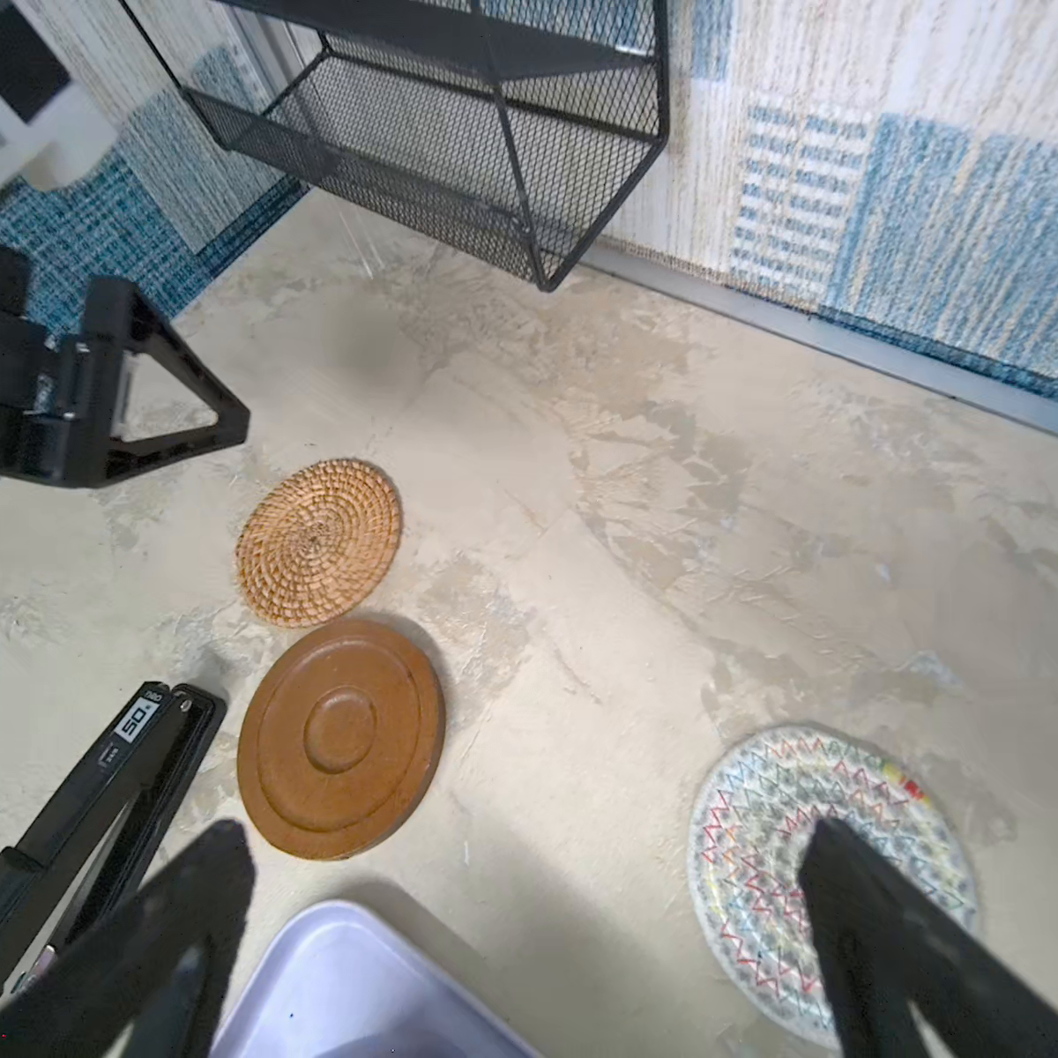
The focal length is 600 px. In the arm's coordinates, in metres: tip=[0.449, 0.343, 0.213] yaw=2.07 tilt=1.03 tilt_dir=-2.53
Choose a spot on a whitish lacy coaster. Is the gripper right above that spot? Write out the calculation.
Whitish lacy coaster: at (798, 773)
Where the gripper would land: (608, 896)
Offset right in the picture ≈ 0.085 m
Offset up in the picture ≈ 0.041 m
Picture right, in the arm's axes = (cos(yaw), sin(yaw)) = (cos(2.07), sin(2.07)) = (-0.479, 0.878)
Picture up, in the arm's axes = (-sin(yaw), cos(yaw)) = (-0.878, -0.479)
Move = offset right × picture right + offset up × picture up = 0.085 × (-0.479, 0.878) + 0.041 × (-0.878, -0.479) = (-0.077, 0.055) m
Goal = tip + move = (0.449, 0.343) + (-0.077, 0.055) = (0.372, 0.398) m
Length of the move = √((-0.077)² + 0.055²) = 0.095 m
Lined up (within 0.02 m)? 0.095 ≥ 0.02, so no
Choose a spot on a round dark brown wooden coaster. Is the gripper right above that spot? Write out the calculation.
Round dark brown wooden coaster: at (339, 743)
Where the gripper would land: (608, 896)
Offset right in the picture ≈ -0.132 m
Offset up in the picture ≈ 0.065 m
Picture right, in the arm's axes = (cos(yaw), sin(yaw)) = (cos(2.07), sin(2.07)) = (-0.479, 0.878)
Picture up, in the arm's axes = (-sin(yaw), cos(yaw)) = (-0.878, -0.479)
Move = offset right × picture right + offset up × picture up = -0.132 × (-0.479, 0.878) + 0.065 × (-0.878, -0.479) = (0.006, -0.147) m
Goal = tip + move = (0.449, 0.343) + (0.006, -0.147) = (0.455, 0.196) m
Length of the move = √(0.006² + (-0.147)²) = 0.147 m
Lined up (within 0.02 m)? 0.147 ≥ 0.02, so no
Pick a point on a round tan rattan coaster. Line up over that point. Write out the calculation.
Round tan rattan coaster: at (322, 534)
Where the gripper would land: (608, 896)
Offset right in the picture ≈ -0.161 m
Offset up in the picture ≈ 0.182 m
Picture right, in the arm's axes = (cos(yaw), sin(yaw)) = (cos(2.07), sin(2.07)) = (-0.479, 0.878)
Picture up, in the arm's axes = (-sin(yaw), cos(yaw)) = (-0.878, -0.479)
Move = offset right × picture right + offset up × picture up = -0.161 × (-0.479, 0.878) + 0.182 × (-0.878, -0.479) = (-0.083, -0.229) m
Goal = tip + move = (0.449, 0.343) + (-0.083, -0.229) = (0.366, 0.114) m
Length of the move = √((-0.083)² + (-0.229)²) = 0.244 m
Lined up to begin with (within 0.02 m)? 0.244 ≥ 0.02, so no
